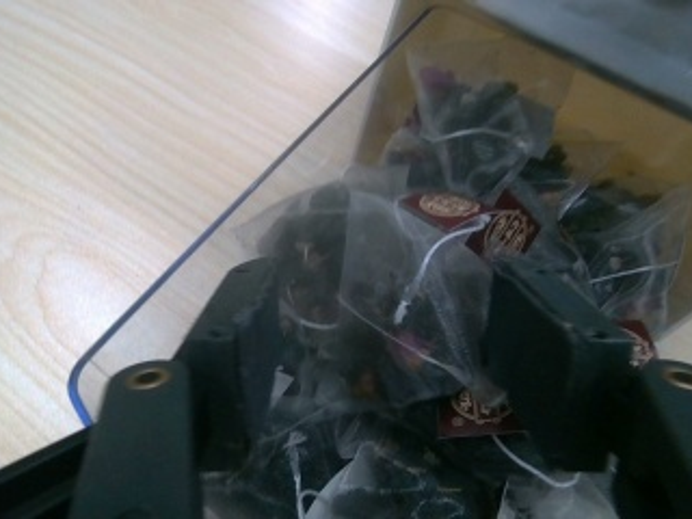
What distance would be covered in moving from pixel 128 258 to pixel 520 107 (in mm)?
146

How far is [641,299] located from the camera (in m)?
0.143

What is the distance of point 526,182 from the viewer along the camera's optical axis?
0.149m

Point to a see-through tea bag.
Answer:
[392, 314]

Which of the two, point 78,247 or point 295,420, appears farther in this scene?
point 78,247

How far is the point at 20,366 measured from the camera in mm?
141

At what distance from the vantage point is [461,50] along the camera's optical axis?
0.470 feet

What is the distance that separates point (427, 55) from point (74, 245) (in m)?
0.141

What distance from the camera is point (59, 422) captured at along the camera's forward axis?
5.29 inches

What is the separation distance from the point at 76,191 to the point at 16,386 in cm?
8.2

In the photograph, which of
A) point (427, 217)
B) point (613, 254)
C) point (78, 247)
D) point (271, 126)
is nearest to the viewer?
point (427, 217)

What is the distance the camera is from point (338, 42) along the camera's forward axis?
0.314 metres

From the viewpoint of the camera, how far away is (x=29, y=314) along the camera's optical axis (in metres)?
0.152

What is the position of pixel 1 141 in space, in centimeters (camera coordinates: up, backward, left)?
(5.0, -19.5, 14.5)

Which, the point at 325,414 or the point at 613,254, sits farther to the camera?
the point at 613,254

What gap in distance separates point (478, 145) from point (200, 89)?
0.553ft

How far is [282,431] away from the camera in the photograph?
0.110 meters

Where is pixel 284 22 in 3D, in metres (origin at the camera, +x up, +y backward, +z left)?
(0.159, -0.314, 0.041)
